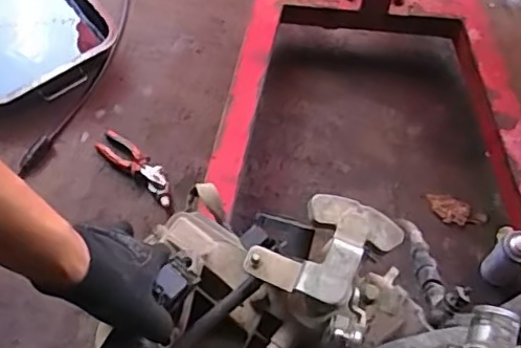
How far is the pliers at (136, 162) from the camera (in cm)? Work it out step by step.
Opposite edges: (99, 142), (162, 188)
Real size across the line of sight ≈ 18.0 cm
Size in pixels = √((162 − 99)² + (188 − 142)²) = 78 px
Focal length ≈ 620 px
Distance from the camera = focal length × real size ÷ size in pixels = 620 × 18.0 ÷ 78 = 143.1 cm
